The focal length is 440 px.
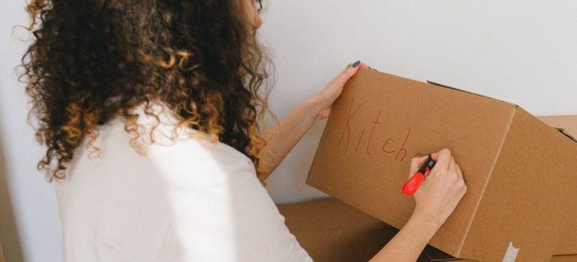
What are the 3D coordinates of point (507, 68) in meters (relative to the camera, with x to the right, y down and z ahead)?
(0.54, -0.15, 1.09)

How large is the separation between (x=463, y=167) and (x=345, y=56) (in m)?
0.44

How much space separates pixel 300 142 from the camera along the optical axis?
42.8 inches

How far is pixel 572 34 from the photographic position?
1.08m

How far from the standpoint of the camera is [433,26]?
3.34 feet

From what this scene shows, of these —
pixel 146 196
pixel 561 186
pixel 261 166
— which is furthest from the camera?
pixel 261 166

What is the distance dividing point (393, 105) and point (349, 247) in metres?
0.32

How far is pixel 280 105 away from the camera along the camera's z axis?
1038mm

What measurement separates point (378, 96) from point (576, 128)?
63 centimetres

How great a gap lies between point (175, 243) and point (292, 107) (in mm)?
586

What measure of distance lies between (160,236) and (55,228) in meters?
0.68

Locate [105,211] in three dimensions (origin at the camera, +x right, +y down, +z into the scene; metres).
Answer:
(-0.21, 0.09, 0.51)

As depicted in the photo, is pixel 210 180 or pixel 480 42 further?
pixel 480 42

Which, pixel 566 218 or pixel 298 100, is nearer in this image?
pixel 566 218

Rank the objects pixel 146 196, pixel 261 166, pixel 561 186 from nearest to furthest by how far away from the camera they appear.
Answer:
pixel 146 196, pixel 561 186, pixel 261 166

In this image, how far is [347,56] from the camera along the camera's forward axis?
3.32 ft

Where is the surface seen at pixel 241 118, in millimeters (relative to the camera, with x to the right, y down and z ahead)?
(-68, -18, 647)

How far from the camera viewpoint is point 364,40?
1.00 meters

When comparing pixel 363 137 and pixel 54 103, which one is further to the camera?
pixel 363 137

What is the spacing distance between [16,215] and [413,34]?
0.99 meters

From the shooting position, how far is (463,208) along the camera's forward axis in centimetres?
66

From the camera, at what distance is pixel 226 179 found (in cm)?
52

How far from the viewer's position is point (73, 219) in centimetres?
53
